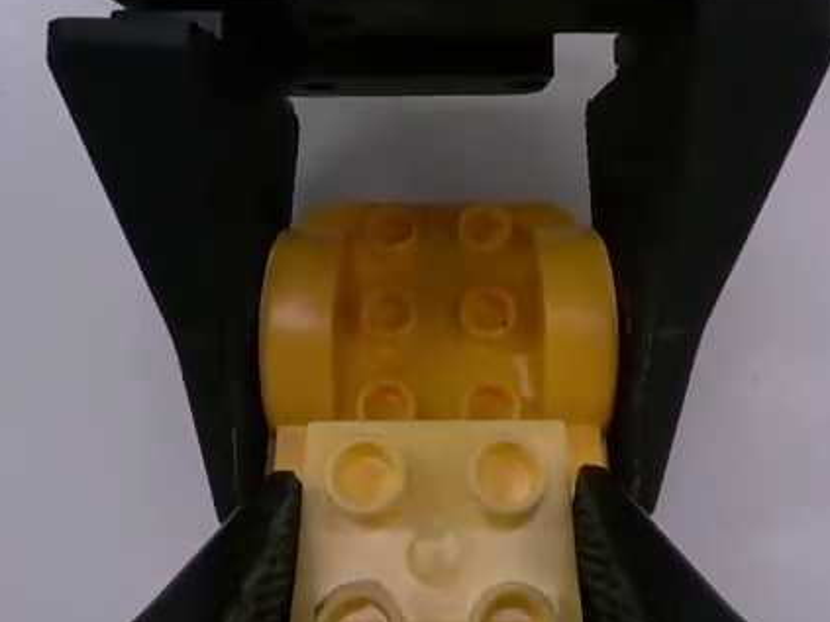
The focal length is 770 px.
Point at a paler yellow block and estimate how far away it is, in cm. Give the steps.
Pixel: (436, 585)
Edges: (299, 558), (573, 558)
Apparent size = 573 - 299 = 274 px
Physical size ≈ 3.1 cm
Depth = focal length · physical size / apparent size = 770 · 3.1 / 274 = 8.7 cm
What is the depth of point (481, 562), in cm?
8.5
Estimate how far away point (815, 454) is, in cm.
14.3
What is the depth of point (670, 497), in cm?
13.8
